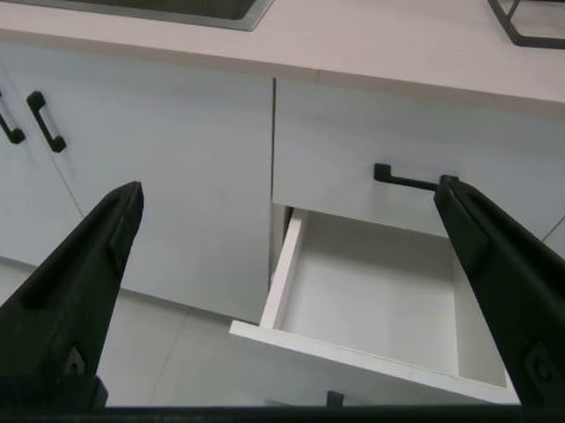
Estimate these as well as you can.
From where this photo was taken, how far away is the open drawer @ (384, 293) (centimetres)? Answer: Around 69.8 centimetres.
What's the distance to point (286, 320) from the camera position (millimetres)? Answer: The camera is 653 millimetres from point (286, 320).
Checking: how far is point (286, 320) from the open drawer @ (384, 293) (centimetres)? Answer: Roughly 18.5 centimetres in a straight line.
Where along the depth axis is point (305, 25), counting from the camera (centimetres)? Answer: It's about 49.2 centimetres away.
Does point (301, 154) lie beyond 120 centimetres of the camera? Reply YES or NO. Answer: NO.
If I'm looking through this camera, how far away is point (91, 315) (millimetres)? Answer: Its depth is about 89 millimetres.
